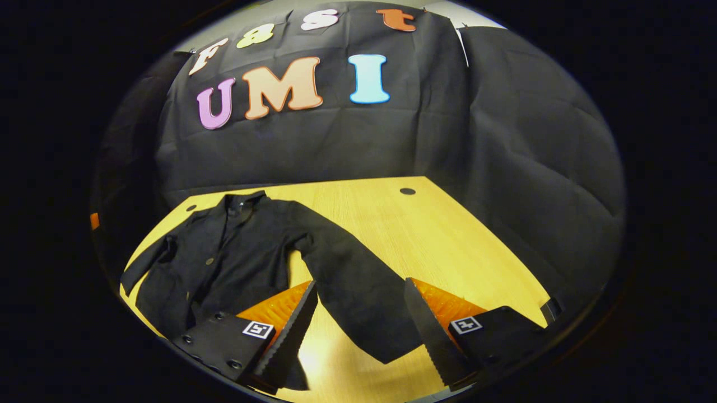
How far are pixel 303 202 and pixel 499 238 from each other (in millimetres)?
854

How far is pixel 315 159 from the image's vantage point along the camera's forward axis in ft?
2.369

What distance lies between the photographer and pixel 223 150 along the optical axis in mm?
659

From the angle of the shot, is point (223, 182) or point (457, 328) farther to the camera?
point (223, 182)

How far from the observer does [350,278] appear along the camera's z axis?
11.01 inches

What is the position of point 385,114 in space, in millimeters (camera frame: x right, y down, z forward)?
(121, -467, 614)

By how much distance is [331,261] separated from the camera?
311 mm

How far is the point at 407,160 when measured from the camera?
71.4 centimetres

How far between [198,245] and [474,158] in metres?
1.047

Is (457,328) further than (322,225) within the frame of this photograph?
No

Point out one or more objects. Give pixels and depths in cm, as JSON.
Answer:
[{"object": "desk", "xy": [425, 235], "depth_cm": 36.7}, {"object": "dark garment", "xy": [252, 263], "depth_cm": 29.2}]

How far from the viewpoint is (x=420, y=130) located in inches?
25.14

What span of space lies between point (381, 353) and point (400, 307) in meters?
0.083

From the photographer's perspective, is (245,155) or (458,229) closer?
(458,229)

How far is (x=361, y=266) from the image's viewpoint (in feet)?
0.987

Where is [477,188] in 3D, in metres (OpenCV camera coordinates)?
(0.574, -0.163, 0.714)

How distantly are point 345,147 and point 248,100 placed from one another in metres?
0.524

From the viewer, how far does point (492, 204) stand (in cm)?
66.4
